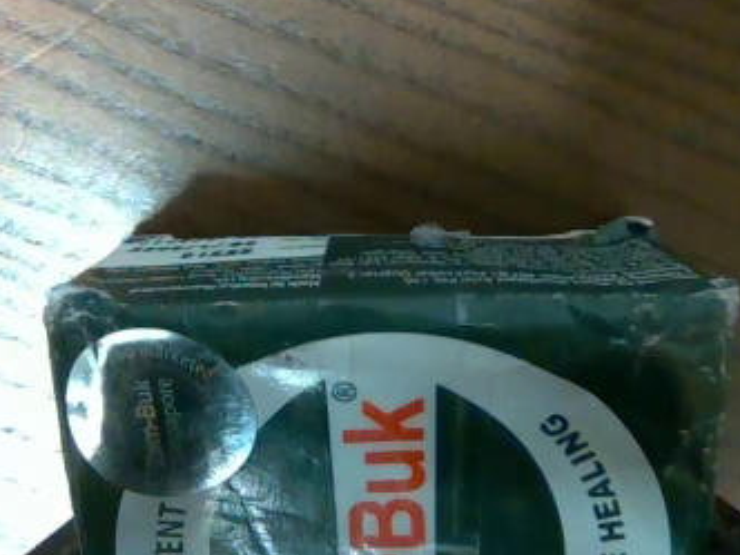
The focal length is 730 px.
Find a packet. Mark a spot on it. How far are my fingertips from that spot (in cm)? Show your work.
Where the fingertips would meet: at (366, 541), depth ≈ 9.5 cm
Packet: at (391, 422), depth ≈ 6.6 cm
Forward = object depth - fingertip depth = 6.6 - 9.5 = -2.9 cm
Right of the fingertips ≈ 0.2 cm
Down from the fingertips ≈ -2.2 cm
Distance = sqrt(forward^2 + right^2 + down^2) = sqrt((-2.9)^2 + 0.2^2 + (-2.2)^2) = 3.6 cm
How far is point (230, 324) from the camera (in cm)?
6.4
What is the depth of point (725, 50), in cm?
8.0
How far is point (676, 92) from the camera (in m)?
0.08
